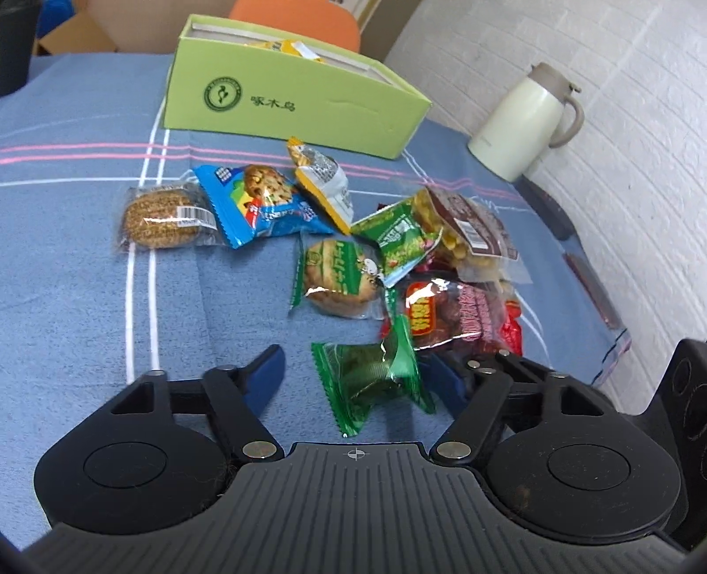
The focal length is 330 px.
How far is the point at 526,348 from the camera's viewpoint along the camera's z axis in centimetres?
27.1

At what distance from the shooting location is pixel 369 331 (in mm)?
207

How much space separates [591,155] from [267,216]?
0.67 meters

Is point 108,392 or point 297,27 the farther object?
point 297,27

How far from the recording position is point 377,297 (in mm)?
214

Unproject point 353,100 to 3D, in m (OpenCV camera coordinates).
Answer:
(-0.006, -0.184, 0.307)

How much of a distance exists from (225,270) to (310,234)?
7.4cm

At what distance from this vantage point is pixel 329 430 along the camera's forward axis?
0.15m

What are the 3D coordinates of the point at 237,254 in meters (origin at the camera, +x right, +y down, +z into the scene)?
(-0.077, -0.015, 0.198)

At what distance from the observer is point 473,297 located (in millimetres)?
218

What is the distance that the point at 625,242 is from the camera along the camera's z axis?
0.48 m

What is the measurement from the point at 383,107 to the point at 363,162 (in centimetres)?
6.9

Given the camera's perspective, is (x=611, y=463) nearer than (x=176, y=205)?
Yes

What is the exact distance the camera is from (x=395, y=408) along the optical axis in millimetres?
180

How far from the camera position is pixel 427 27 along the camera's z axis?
86.7 centimetres

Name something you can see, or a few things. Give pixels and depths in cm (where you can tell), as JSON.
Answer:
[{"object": "jug", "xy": [522, 123], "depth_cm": 53.3}, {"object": "chair", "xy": [300, 17], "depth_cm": 59.4}, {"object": "snack packets", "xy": [353, 247], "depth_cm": 21.7}, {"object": "tablecloth", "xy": [66, 264]}, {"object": "box", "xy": [287, 102], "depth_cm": 28.1}]

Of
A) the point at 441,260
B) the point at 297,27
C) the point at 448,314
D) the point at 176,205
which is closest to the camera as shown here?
the point at 176,205

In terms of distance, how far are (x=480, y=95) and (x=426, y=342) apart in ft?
2.65
